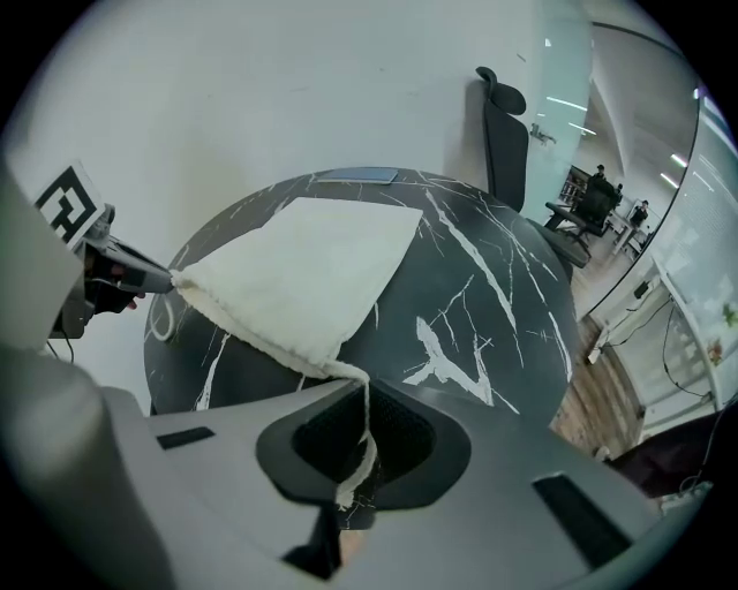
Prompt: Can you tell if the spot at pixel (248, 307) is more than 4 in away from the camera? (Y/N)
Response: Y.

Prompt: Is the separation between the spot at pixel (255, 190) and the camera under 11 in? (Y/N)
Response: N.

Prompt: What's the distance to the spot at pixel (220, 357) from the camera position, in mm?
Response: 132 mm or so.

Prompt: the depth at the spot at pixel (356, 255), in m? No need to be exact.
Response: About 0.20 m.

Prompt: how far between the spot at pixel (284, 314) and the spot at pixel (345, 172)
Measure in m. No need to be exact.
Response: Looks like 0.52 m.

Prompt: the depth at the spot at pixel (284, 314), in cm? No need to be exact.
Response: About 15 cm.

